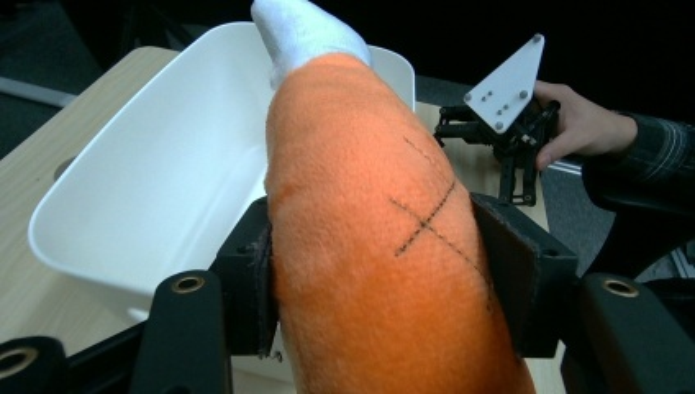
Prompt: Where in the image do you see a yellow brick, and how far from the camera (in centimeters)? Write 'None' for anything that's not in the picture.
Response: None

Prompt: How far away does the dark stitched cross sit from the point where this was shot? (Unit: centimeters) No need to be exact. Tell me briefly. Write 'None' for anything that's not in the picture.
Response: Its depth is about 7cm.

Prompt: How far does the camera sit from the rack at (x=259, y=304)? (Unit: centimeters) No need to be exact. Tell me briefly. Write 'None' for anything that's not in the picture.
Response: None

Prompt: How much distance lies between the toy at (x=369, y=247) and the surface at (x=177, y=217), point to point? (Unit: centimeters) No need to be exact. Tell me briefly. Write 'None' for anything that's not in the picture.
Response: Close to 30cm.

